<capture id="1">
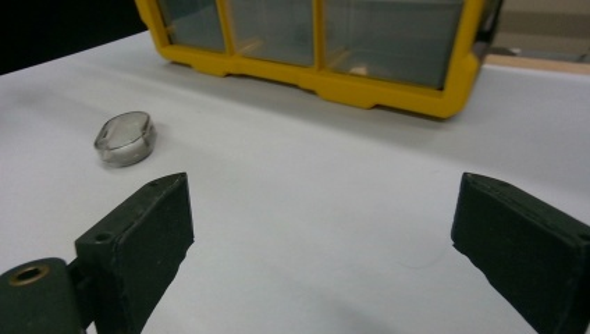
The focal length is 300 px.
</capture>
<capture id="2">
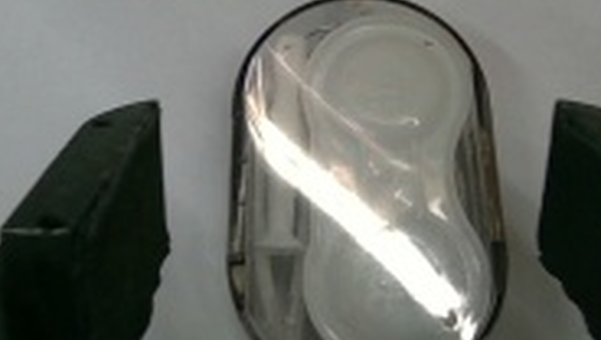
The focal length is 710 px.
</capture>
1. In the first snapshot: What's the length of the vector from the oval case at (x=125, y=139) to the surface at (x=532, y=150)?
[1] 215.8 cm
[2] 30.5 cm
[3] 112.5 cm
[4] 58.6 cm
2
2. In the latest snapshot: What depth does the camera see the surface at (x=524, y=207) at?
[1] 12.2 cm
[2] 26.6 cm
1
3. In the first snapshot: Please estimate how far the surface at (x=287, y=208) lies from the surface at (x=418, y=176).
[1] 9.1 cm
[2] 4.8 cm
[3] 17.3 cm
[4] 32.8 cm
1
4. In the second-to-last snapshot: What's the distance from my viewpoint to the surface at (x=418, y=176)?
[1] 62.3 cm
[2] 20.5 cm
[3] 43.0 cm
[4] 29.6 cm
2
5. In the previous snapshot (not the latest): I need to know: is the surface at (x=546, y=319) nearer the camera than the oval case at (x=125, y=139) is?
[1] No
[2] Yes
2
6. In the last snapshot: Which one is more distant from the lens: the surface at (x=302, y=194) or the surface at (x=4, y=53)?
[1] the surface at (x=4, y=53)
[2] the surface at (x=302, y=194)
1
